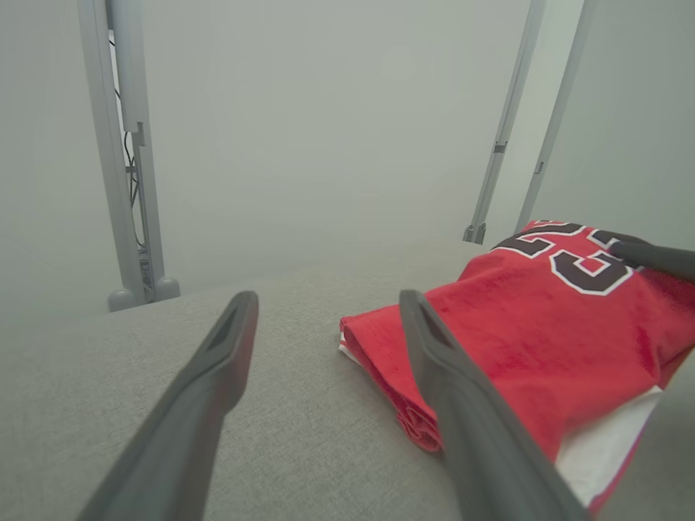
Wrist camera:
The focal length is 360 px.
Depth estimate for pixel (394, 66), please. The camera sees pixel (394, 66) at a depth of 74.3cm.
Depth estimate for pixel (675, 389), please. The camera sees pixel (675, 389) at a depth of 29.9cm.
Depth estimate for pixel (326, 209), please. The camera sees pixel (326, 209) at a depth of 77.2cm.
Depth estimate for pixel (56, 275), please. The camera sees pixel (56, 275) at a depth of 49.4cm.
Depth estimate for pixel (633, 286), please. The camera sees pixel (633, 286) at a depth of 22.9cm.
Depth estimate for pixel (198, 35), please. The camera sees pixel (198, 35) at a depth of 51.5cm.
